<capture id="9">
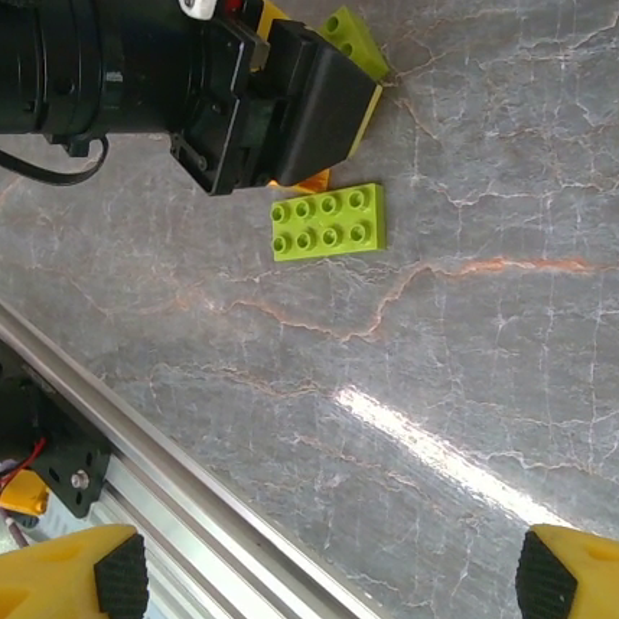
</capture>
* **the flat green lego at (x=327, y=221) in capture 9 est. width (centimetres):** 3
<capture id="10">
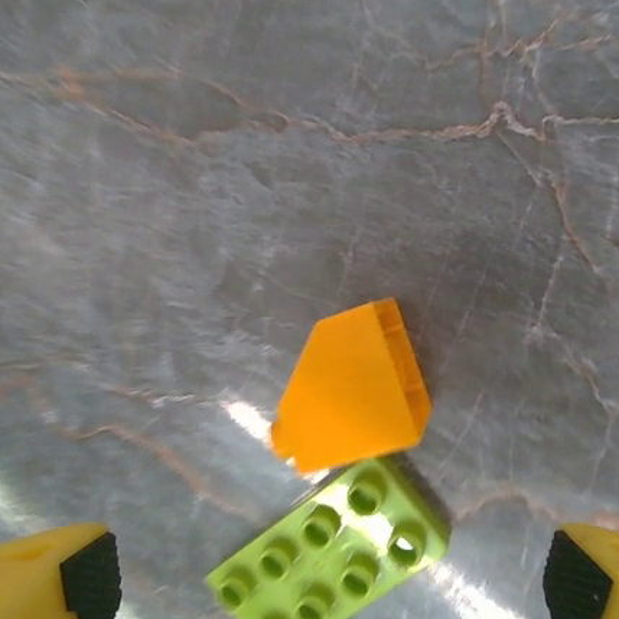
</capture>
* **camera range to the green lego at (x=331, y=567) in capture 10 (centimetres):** 15
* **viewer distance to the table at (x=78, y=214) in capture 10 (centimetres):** 17
